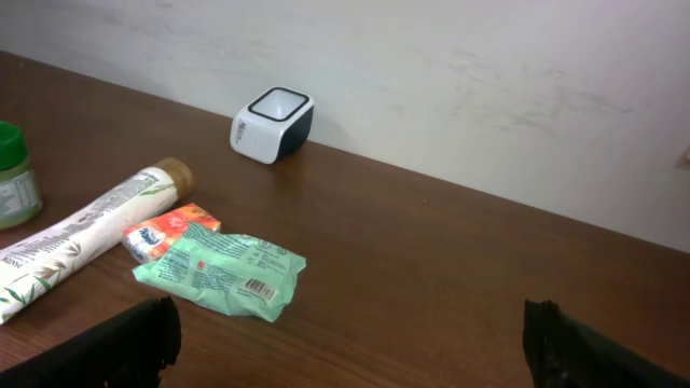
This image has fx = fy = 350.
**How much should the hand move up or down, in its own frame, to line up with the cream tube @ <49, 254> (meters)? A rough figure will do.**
down by 0.09 meters

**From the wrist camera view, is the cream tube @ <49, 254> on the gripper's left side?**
yes

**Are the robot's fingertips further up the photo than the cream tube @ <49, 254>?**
no

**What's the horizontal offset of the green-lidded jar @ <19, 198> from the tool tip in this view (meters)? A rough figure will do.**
left by 0.30 meters

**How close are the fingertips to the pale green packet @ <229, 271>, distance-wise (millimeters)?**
around 218 millimeters

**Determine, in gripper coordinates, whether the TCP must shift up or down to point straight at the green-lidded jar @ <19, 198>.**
down

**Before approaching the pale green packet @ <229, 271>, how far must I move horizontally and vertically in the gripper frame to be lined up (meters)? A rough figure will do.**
left by 0.09 meters / down by 0.11 meters

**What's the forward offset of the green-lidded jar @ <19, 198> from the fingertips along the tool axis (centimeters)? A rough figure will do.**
around 21 centimeters

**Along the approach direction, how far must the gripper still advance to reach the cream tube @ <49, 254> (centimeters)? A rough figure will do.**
around 15 centimeters

